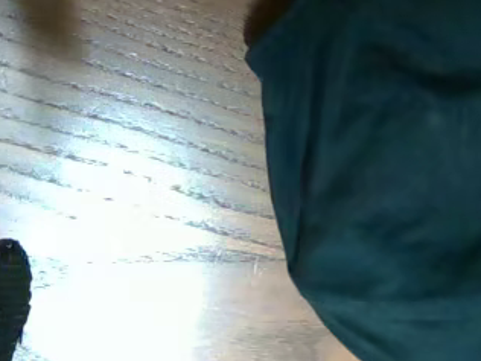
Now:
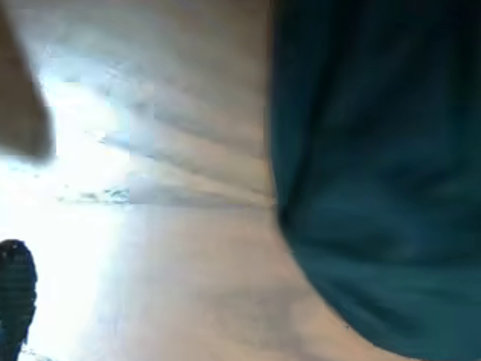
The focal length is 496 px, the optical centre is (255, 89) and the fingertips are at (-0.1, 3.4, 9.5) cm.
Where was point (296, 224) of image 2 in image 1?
[299, 272]
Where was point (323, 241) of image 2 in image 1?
[323, 284]
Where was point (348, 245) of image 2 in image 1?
[343, 287]
